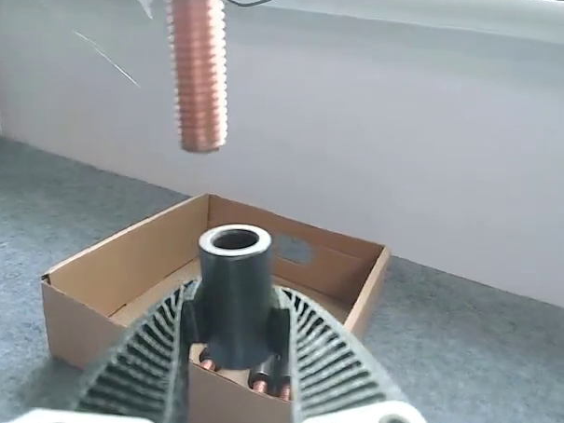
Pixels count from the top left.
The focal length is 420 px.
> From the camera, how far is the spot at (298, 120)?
Approximately 0.469 m
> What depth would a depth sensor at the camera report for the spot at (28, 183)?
Approximately 0.555 m
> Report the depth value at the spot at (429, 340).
Approximately 0.351 m
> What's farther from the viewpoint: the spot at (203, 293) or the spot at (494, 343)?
The spot at (494, 343)
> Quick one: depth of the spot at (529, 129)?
Approximately 0.382 m
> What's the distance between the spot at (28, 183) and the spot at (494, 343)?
Approximately 0.565 m
